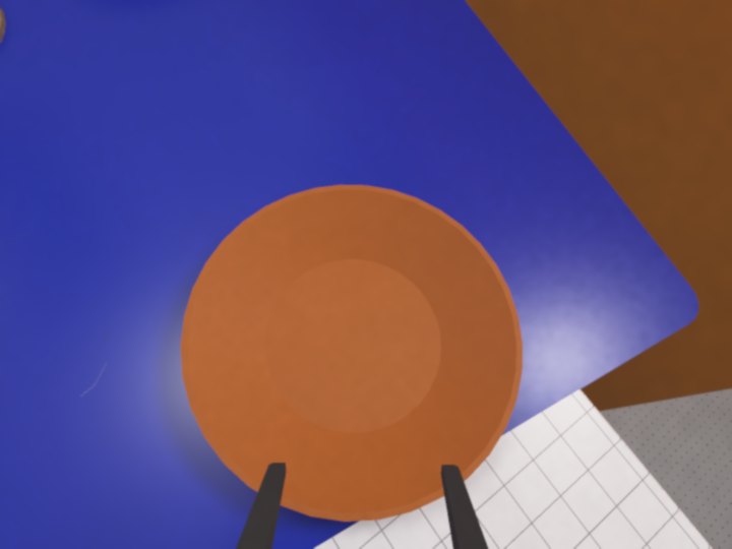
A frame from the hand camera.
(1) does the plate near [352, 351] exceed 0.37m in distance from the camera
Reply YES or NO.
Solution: NO
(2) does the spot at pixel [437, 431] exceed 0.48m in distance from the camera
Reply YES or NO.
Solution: NO
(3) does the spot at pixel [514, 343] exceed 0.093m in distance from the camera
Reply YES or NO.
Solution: YES
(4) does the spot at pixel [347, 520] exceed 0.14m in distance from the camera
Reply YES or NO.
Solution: YES
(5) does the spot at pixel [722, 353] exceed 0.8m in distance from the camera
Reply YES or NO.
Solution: NO
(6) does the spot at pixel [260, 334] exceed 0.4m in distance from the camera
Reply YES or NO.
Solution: NO
